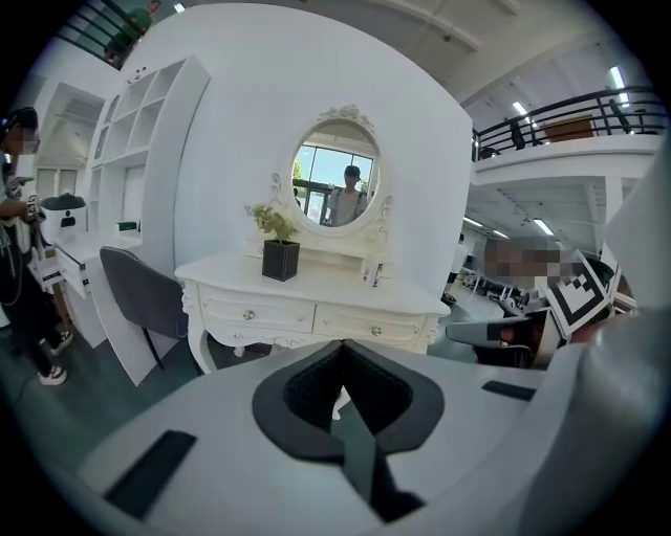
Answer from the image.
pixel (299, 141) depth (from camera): 66.2 cm
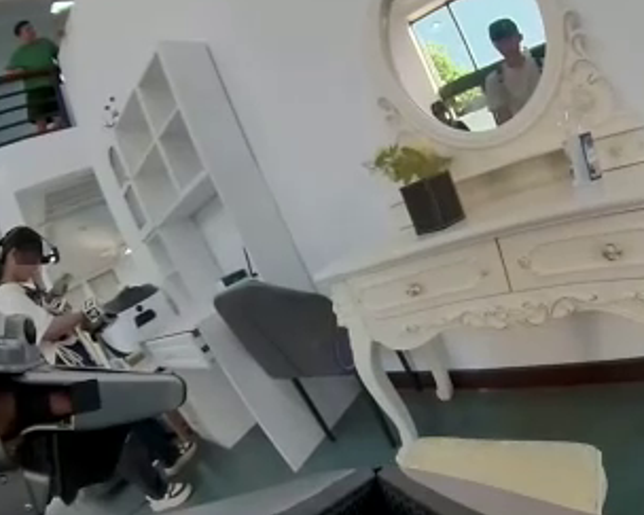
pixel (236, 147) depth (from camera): 142.3 cm
